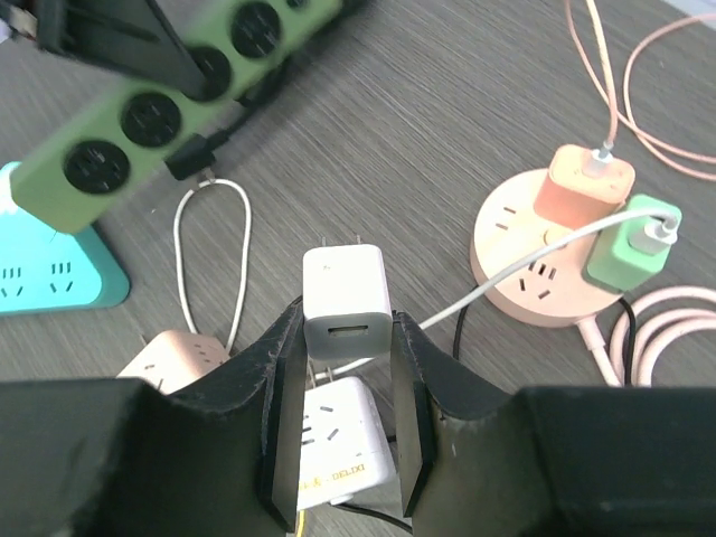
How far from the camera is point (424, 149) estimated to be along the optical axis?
1.108ft

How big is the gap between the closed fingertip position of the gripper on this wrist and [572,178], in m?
0.161

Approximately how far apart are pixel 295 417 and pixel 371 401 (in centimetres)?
16.0

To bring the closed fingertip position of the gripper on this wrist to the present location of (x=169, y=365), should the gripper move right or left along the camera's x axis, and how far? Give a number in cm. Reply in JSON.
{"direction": "left", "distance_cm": 10.8}

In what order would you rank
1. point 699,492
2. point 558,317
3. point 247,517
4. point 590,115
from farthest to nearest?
point 590,115 > point 558,317 > point 247,517 > point 699,492

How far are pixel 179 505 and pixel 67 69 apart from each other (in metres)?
0.514

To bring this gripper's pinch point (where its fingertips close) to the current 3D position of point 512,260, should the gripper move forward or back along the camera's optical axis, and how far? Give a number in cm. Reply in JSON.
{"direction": "forward", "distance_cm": 12.0}

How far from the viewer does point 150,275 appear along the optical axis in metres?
0.345

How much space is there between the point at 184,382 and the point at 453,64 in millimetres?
310

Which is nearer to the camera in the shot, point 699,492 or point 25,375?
point 699,492

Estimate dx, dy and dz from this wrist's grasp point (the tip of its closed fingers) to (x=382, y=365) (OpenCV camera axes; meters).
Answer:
(0.018, 0.048, 0.147)

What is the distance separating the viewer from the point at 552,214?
0.266 meters

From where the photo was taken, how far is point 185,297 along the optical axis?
1.090ft

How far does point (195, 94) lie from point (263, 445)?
0.863ft

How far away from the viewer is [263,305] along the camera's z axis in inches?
12.69

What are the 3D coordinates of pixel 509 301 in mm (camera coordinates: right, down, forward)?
(91, 20, 265)

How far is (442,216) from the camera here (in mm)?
320

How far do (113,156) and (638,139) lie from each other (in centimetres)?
35.6

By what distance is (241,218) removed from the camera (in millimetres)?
347

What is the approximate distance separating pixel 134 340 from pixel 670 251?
386mm

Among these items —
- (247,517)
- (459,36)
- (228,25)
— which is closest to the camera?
(247,517)

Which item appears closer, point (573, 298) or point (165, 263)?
point (573, 298)

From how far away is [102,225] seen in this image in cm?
36.7

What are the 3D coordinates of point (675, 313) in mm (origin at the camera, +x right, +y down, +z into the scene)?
(199, 29, 273)

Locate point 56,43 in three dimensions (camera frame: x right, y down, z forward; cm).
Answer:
(-15.1, -11.2, 21.6)

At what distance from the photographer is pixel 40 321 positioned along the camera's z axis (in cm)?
35.0

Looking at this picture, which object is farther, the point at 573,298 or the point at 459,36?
the point at 459,36
